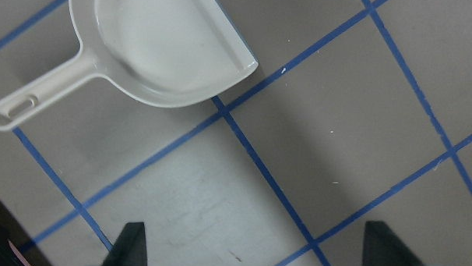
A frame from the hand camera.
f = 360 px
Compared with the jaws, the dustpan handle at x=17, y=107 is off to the left.
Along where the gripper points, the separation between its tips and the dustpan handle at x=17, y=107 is 0.243 m.
